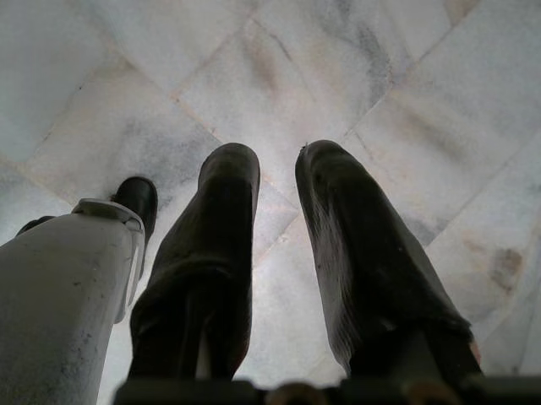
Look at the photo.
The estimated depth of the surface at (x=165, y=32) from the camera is 0.596 metres.
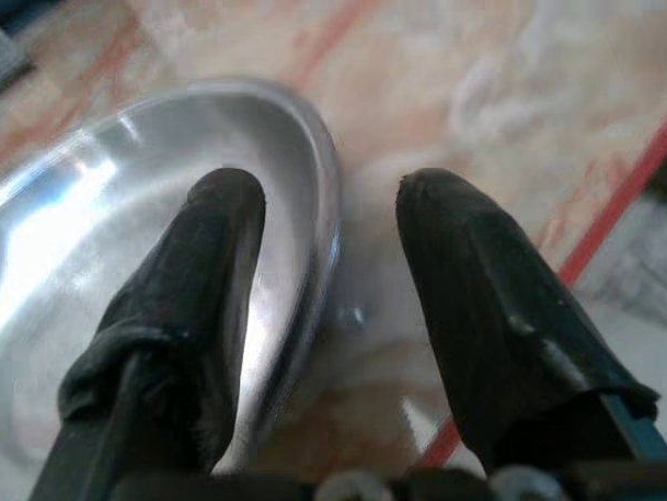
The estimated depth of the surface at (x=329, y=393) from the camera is 0.110 metres.
